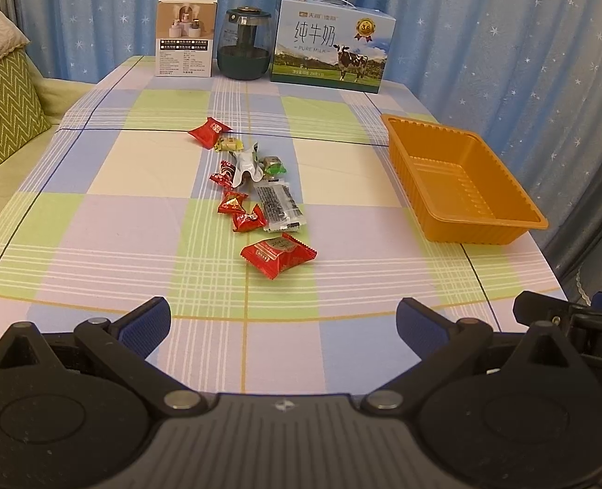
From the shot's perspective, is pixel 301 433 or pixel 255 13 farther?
pixel 255 13

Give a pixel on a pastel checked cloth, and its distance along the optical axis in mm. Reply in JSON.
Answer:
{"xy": [117, 247], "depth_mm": 349}

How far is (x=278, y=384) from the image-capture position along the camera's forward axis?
0.934ft

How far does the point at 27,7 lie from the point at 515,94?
1.902 metres

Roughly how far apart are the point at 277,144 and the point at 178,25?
15.20 inches

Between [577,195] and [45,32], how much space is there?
217.8cm

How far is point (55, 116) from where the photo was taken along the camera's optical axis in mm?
1057

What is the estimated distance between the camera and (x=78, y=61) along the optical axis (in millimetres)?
1031

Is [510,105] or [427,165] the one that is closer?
[427,165]

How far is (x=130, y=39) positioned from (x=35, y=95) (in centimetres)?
43.3

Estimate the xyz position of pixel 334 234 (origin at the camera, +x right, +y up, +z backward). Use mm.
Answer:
(41, 12, -425)

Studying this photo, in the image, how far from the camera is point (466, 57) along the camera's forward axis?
855 mm

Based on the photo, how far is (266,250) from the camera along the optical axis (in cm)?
34.9

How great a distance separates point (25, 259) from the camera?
30.5 cm

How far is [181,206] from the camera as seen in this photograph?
0.413 metres

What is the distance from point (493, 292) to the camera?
15.63 inches

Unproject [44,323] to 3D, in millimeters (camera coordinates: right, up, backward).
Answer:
(-247, -83, -265)

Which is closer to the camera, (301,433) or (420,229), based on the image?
(301,433)
